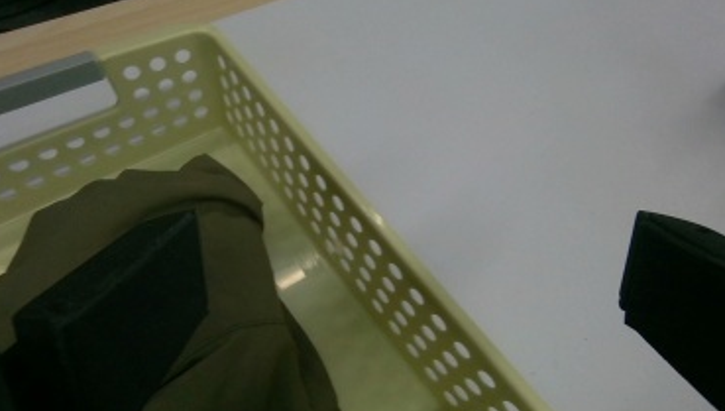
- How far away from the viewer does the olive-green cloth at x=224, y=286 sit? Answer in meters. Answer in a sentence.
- Seen from the camera, the olive-green cloth at x=224, y=286 lies at a depth of 0.20 meters.
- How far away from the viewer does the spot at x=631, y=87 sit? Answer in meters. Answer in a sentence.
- Seen from the camera, the spot at x=631, y=87 lies at a depth of 0.41 meters.
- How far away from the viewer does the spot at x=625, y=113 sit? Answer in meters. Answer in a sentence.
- Seen from the camera, the spot at x=625, y=113 lies at a depth of 0.39 meters.
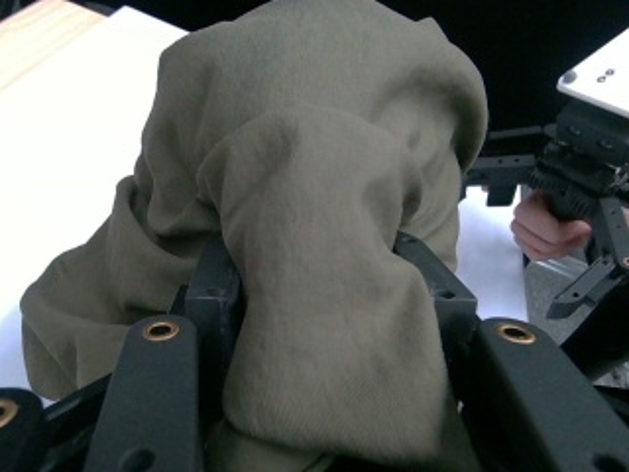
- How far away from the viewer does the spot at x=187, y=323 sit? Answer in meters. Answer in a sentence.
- Seen from the camera, the spot at x=187, y=323 lies at a depth of 0.07 meters.
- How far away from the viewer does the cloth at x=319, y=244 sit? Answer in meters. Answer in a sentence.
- Seen from the camera, the cloth at x=319, y=244 lies at a depth of 0.07 meters.
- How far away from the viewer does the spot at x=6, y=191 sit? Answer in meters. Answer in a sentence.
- Seen from the camera, the spot at x=6, y=191 lies at a depth of 0.30 meters.
